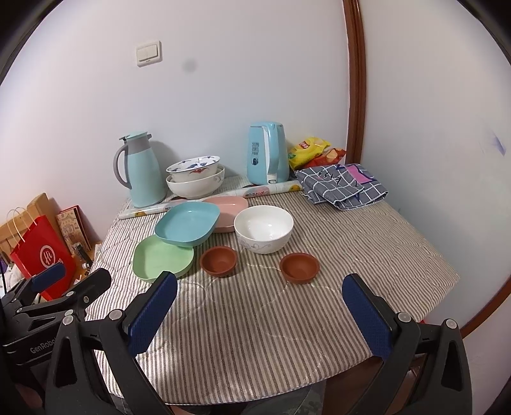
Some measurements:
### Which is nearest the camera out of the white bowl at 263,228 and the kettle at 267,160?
The white bowl is in front.

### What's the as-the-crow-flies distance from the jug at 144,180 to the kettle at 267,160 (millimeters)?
approx 390 mm

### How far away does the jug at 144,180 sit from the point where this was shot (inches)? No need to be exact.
Looks like 21 in.

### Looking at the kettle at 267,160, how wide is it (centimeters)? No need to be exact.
The kettle at 267,160: about 12 cm.

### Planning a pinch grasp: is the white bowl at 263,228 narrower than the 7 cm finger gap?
No.

